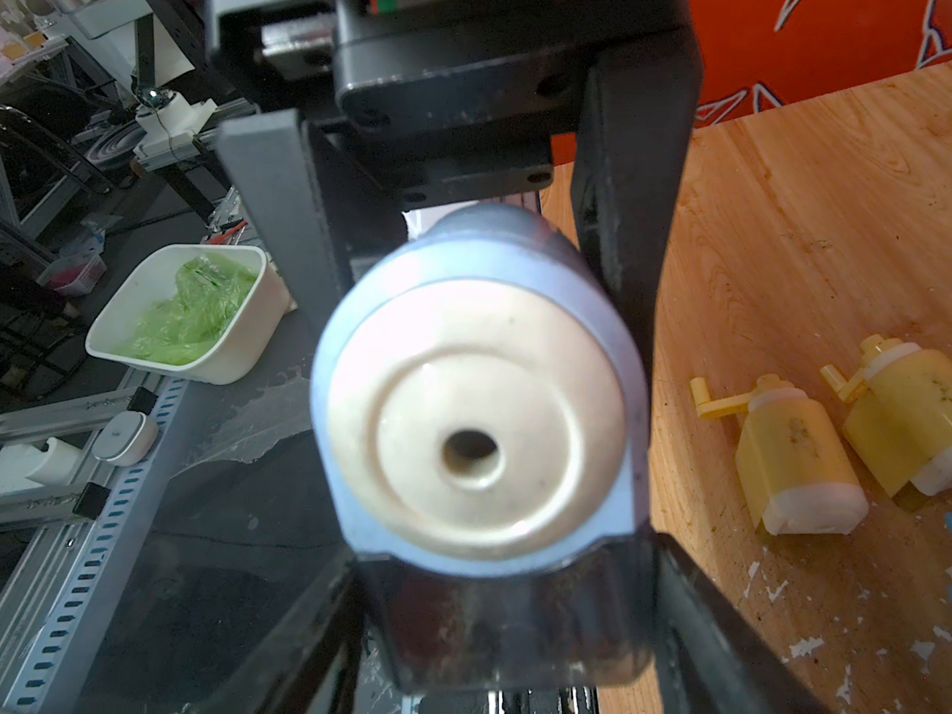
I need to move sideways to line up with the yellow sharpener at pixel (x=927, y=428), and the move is 238 mm to the right.
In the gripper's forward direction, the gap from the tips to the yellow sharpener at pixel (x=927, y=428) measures 136 mm.
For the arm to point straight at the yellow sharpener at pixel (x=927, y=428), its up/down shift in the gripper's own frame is 82 mm down.
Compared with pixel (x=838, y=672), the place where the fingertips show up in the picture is higher.
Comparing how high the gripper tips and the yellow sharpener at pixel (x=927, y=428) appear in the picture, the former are lower.
